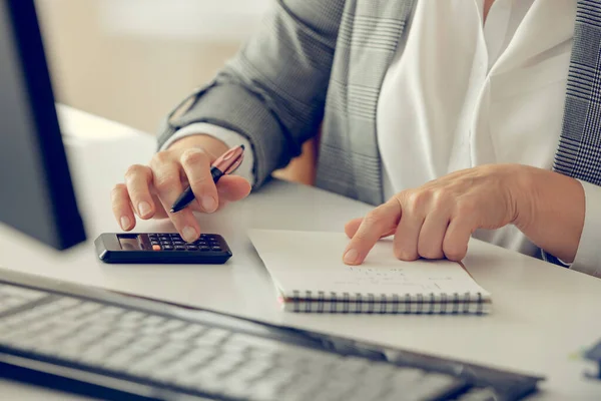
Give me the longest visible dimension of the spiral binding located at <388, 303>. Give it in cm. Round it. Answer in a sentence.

At full length, the spiral binding located at <388, 303> measures close to 15 centimetres.

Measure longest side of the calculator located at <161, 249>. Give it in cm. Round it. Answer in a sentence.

From one end to the other, the calculator located at <161, 249> is roughly 11 centimetres.

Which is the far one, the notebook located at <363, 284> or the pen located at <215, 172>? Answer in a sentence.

Between the notebook located at <363, 284> and the pen located at <215, 172>, the one lying at greater depth is the pen.

